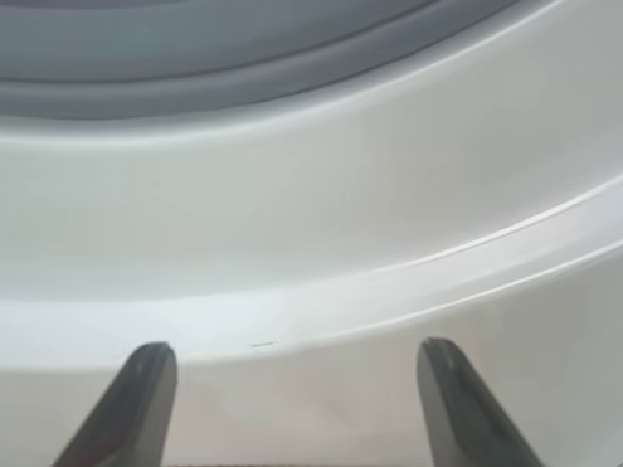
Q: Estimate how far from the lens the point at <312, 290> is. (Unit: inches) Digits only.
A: 8.3
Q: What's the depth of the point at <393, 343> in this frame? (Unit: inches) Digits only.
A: 7.9
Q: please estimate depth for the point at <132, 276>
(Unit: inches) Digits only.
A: 8.4
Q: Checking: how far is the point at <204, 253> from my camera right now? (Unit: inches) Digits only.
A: 8.2
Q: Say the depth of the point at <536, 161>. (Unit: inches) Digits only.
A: 7.3
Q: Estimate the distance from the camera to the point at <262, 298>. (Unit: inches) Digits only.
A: 8.4
